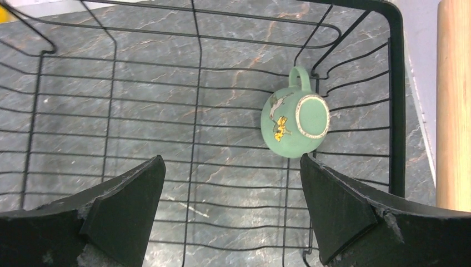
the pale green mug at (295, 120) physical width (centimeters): 8.4
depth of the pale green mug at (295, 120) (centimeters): 26.5
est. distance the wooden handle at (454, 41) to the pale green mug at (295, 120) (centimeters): 14.0
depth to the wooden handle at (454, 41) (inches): 6.6
